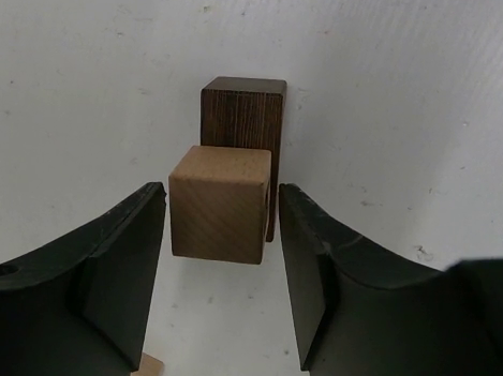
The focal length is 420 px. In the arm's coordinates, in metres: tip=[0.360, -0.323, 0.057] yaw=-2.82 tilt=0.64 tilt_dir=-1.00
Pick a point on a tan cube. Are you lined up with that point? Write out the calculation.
Tan cube: pixel (220, 204)
Going straight down, the gripper lands at: (218, 191)
Gap right in the picture: about 0.006 m
Gap up in the picture: about 0.004 m
Picture right, in the arm's axes = (cos(yaw), sin(yaw)) = (cos(-2.82), sin(-2.82)) = (-0.949, -0.316)
Picture up, in the arm's axes = (-sin(yaw), cos(yaw)) = (0.316, -0.949)
Move = gap right * picture right + gap up * picture up = 0.006 * (-0.949, -0.316) + 0.004 * (0.316, -0.949) = (-0.004, -0.006) m
New position = tip + move = (0.360, -0.323) + (-0.004, -0.006) = (0.356, -0.329) m
Distance to move = sqrt((-0.004)^2 + (-0.006)^2) = 0.007 m
Lined up (within 0.02 m)? 0.007 < 0.02, so yes
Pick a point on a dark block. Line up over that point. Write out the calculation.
Dark block: pixel (242, 111)
Going straight down, the gripper lands at: (218, 191)
Gap right in the picture: about 0.008 m
Gap up in the picture: about 0.028 m
Picture right, in the arm's axes = (cos(yaw), sin(yaw)) = (cos(-2.82), sin(-2.82)) = (-0.949, -0.316)
Picture up, in the arm's axes = (-sin(yaw), cos(yaw)) = (0.316, -0.949)
Move = gap right * picture right + gap up * picture up = 0.008 * (-0.949, -0.316) + 0.028 * (0.316, -0.949) = (0.001, -0.029) m
New position = tip + move = (0.360, -0.323) + (0.001, -0.029) = (0.361, -0.352) m
Distance to move = sqrt(0.001^2 + (-0.029)^2) = 0.029 m
Already lined up (within 0.02 m)? 0.029 >= 0.02, so no
